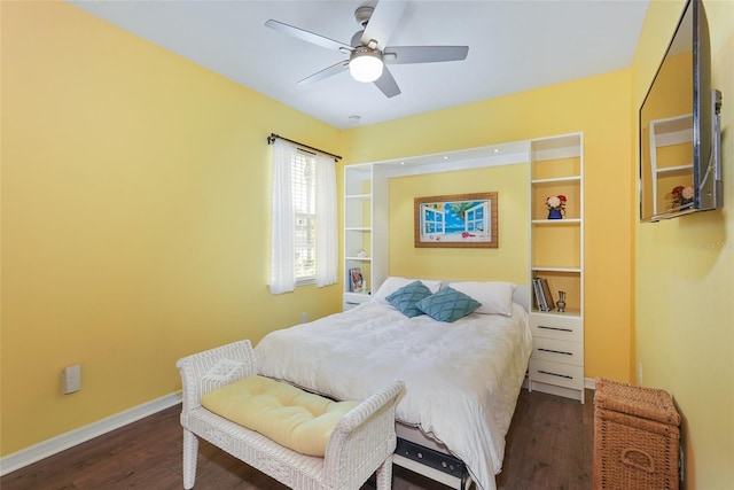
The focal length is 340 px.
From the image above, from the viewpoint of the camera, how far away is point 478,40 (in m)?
2.47

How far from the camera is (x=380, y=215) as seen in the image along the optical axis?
4.02 metres

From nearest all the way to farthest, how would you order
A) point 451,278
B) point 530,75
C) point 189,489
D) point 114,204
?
point 189,489, point 114,204, point 530,75, point 451,278

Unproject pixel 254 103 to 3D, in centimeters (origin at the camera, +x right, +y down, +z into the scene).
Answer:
(-112, -139, 332)

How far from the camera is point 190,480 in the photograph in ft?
5.73

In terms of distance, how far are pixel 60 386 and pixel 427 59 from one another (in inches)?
121

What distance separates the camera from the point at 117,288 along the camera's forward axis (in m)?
2.37

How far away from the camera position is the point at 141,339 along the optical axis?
250 cm

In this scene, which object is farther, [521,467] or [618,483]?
[521,467]

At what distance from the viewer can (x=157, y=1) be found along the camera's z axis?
2.12m

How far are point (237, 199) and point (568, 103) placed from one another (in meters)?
3.20

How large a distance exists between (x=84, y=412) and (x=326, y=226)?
2.66 m

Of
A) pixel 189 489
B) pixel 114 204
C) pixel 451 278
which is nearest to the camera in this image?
pixel 189 489

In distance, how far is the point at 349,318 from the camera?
2818mm

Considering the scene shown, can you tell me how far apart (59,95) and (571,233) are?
403 cm

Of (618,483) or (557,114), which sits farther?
(557,114)

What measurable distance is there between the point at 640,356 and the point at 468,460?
180 centimetres

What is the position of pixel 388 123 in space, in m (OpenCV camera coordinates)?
(0.26, -1.50, 4.14)

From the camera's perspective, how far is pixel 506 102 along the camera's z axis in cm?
339

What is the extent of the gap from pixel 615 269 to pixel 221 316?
348 centimetres

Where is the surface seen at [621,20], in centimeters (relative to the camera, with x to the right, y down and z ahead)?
(171, -152, 227)

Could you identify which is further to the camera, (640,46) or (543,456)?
(640,46)

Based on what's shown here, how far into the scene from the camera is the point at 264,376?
2.09 m
